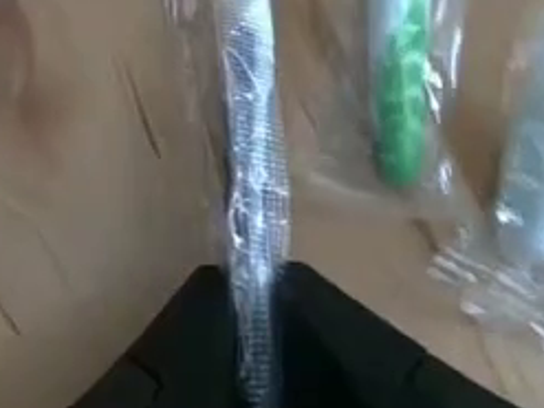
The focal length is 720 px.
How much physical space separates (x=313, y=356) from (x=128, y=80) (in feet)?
0.193

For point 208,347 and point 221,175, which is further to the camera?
point 221,175

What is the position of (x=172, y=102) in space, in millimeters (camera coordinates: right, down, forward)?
(-17, -17, 117)

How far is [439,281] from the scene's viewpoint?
0.119m

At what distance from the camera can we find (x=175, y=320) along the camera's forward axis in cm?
8.3

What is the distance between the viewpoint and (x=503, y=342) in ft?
0.389

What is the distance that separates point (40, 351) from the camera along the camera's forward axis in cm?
10.4

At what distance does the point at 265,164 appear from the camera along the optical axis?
0.109 meters

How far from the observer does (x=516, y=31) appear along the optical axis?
133mm

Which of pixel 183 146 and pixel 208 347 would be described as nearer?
pixel 208 347

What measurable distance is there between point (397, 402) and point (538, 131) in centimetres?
6.3

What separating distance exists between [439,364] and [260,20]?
63 millimetres

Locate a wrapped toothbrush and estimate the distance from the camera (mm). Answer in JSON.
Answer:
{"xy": [236, 58], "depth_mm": 113}

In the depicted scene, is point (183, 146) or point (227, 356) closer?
point (227, 356)

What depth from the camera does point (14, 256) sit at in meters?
0.106

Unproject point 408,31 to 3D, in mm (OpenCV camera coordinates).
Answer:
(23, -29, 122)

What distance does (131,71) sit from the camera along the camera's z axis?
11.7cm

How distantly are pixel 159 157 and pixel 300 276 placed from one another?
1.24 inches
